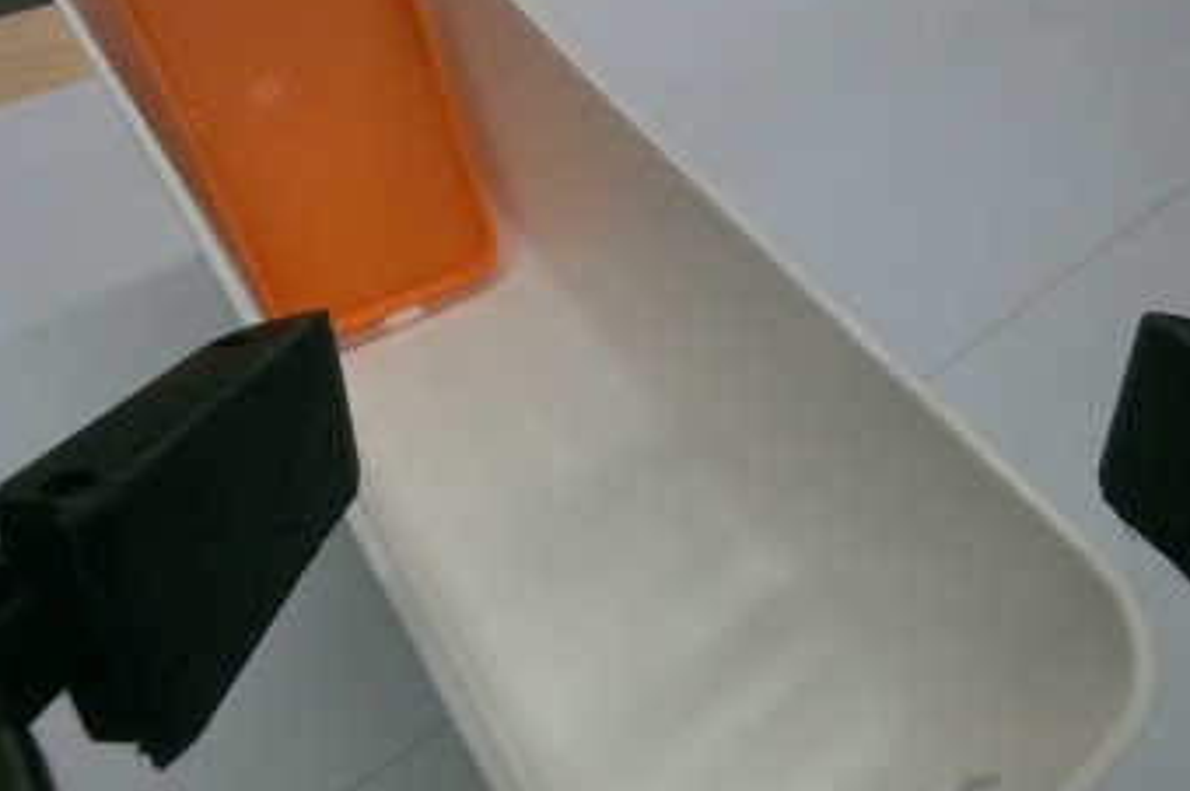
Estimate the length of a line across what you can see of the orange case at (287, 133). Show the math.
True size ≈ 7.5 cm
Endpoints: (193, 173), (439, 70)
Size in pixels = √((439 − 193)² + (173 − 70)²) = 267 px
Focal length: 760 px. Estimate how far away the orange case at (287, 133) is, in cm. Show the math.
Depth = focal length × true size ÷ size in pixels = 760 × 7.5 ÷ 267 = 21.3 cm
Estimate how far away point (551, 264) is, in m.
0.255
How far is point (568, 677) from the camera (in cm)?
19.5
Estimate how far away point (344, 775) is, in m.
0.180
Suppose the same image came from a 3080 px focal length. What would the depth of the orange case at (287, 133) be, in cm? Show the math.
Depth = focal length × true size ÷ size in pixels = 3080 × 7.5 ÷ 267 = 86.5 cm
